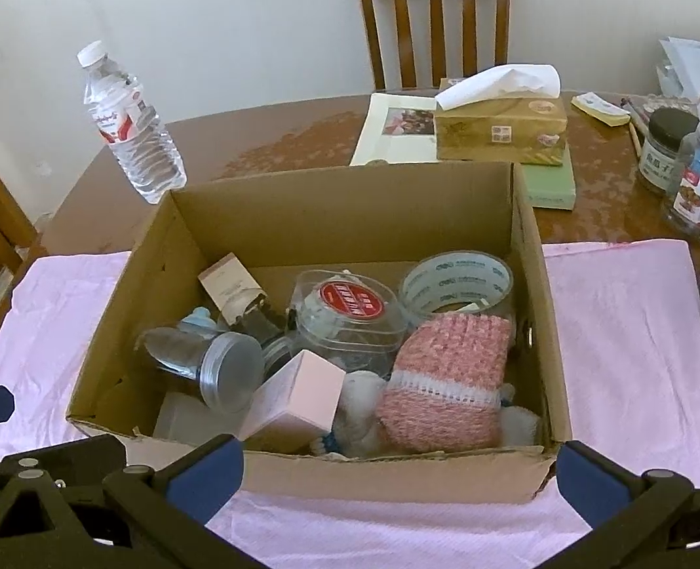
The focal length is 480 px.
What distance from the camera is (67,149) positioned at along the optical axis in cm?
166.8

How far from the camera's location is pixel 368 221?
400mm

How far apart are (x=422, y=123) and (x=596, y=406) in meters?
0.371

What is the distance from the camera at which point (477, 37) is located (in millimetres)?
1128

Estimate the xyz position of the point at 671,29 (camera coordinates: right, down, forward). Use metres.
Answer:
(0.827, -0.718, 0.971)

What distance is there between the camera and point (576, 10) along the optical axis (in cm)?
102.9

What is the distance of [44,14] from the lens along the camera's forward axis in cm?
121.0

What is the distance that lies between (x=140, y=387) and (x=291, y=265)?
7.04 inches

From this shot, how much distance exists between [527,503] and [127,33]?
1.593m

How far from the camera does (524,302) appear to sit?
330 mm

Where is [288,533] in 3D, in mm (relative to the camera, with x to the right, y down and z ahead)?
(-45, 166, 298)

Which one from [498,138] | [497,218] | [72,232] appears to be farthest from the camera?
[72,232]

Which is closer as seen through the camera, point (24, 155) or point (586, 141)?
point (586, 141)

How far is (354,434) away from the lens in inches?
10.93

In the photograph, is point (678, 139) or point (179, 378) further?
point (678, 139)

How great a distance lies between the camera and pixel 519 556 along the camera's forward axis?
0.258m

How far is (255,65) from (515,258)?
1227 mm
